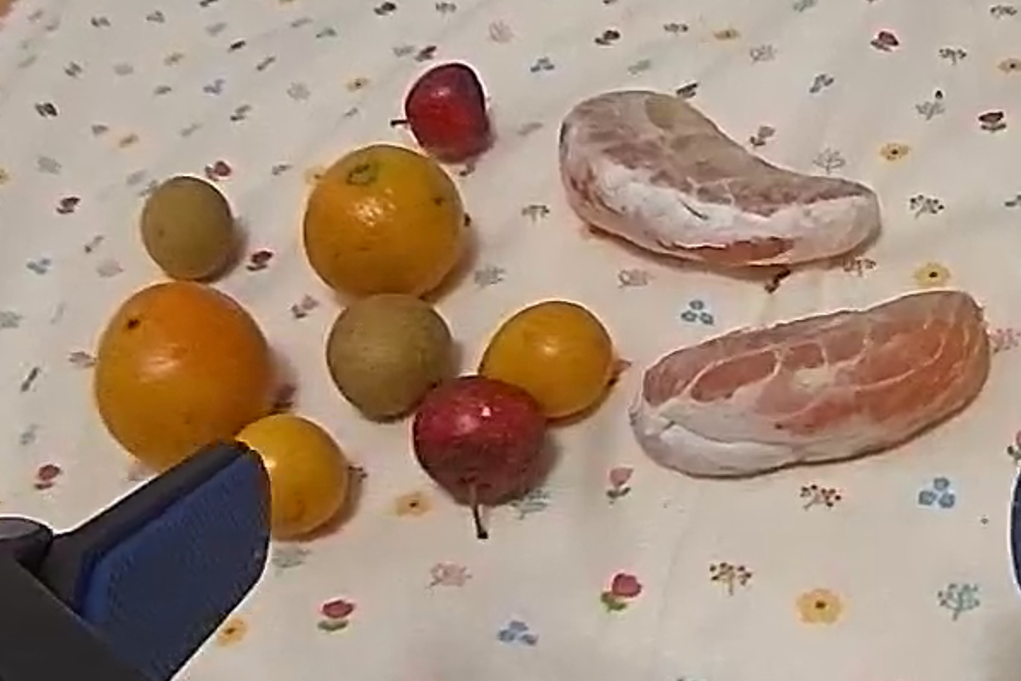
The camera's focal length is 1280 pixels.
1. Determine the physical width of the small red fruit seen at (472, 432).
Probably around 1.0 in.
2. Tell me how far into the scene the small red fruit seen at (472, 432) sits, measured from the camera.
I'd say 9.5 in.
